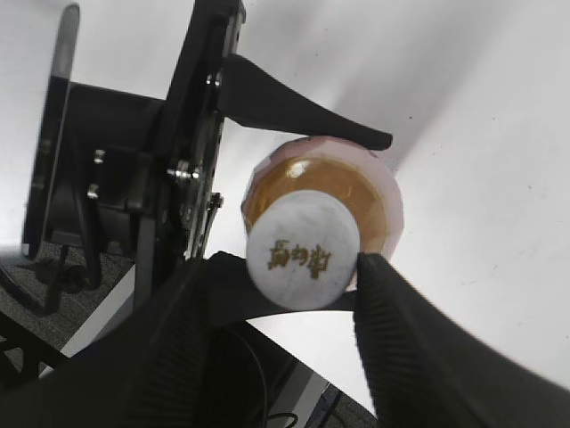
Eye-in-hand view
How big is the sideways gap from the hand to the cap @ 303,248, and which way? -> It comes to 5 millimetres to the right.
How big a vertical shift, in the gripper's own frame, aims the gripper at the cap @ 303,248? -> The cap @ 303,248 is 15 millimetres up.
